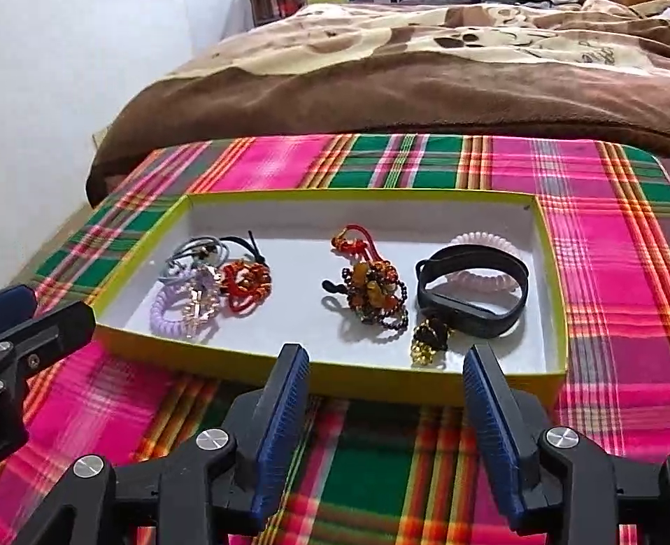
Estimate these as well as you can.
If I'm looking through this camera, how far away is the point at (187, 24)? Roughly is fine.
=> about 1.90 m
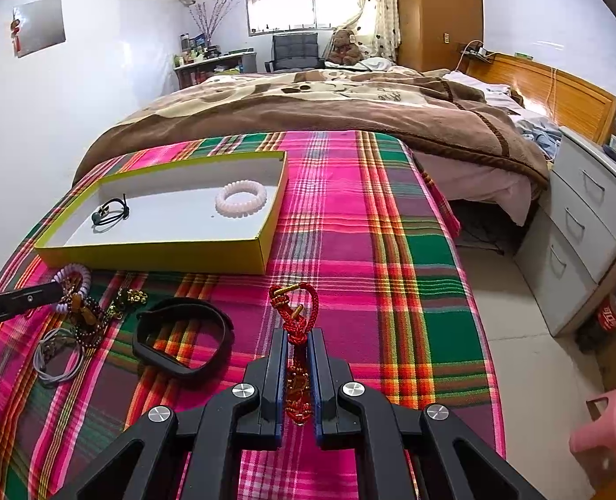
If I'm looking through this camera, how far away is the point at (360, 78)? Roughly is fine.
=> about 1.16 m
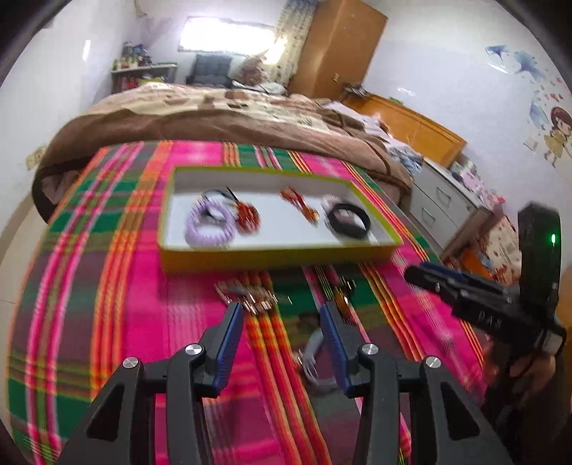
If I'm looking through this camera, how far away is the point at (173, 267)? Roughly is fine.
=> about 0.17 m
